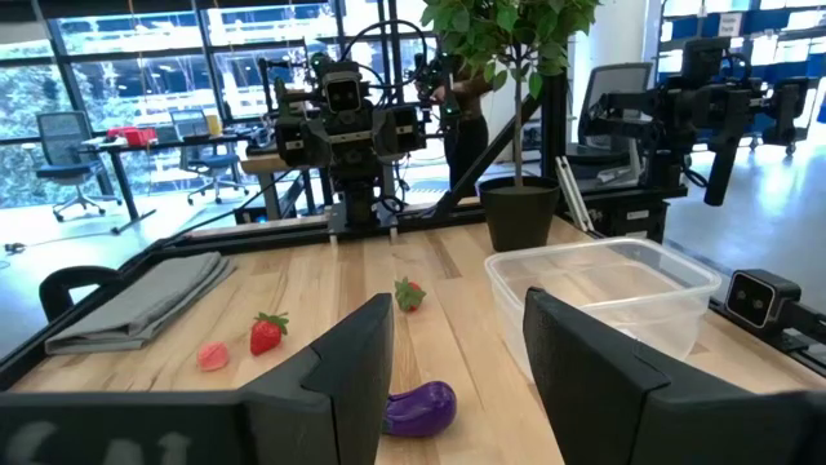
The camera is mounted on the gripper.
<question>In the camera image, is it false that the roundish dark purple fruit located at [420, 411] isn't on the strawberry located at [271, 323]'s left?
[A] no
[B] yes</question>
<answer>A</answer>
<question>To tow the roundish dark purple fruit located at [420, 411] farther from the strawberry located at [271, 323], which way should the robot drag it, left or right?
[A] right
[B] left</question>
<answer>A</answer>
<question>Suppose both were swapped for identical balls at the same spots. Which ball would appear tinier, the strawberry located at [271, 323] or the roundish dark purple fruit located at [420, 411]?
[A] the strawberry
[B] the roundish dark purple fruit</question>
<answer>A</answer>
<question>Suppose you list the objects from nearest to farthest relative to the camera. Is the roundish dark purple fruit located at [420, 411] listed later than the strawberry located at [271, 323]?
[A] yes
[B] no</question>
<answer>B</answer>
